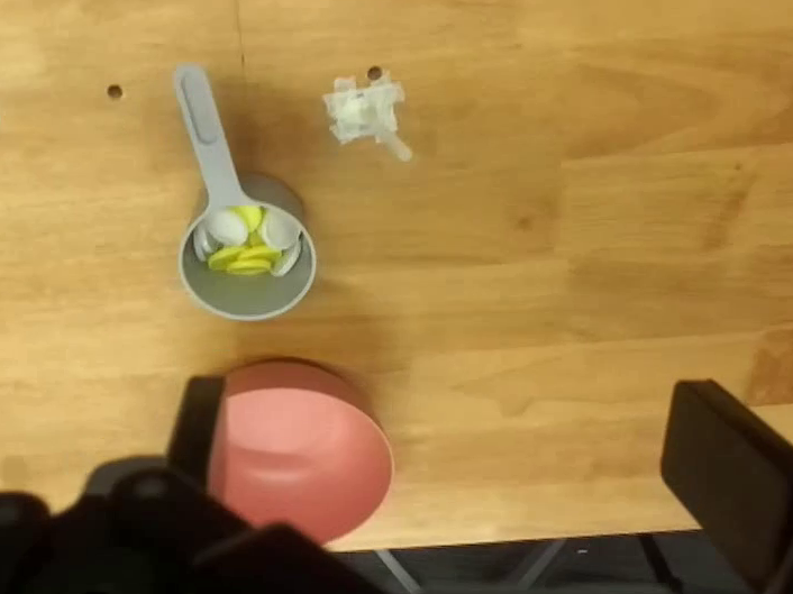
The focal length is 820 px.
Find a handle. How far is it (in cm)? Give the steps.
Pixel: (191, 81)
Edges: (180, 67), (231, 206)
Size in the image = √((231 - 180)² + (206 - 67)²) = 148 px
True size ≈ 8.4 cm
Depth = focal length × true size / size in the image = 820 × 8.4 / 148 = 46.5 cm
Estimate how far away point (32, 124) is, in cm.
51.9
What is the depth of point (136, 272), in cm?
58.4
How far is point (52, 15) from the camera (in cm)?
48.1
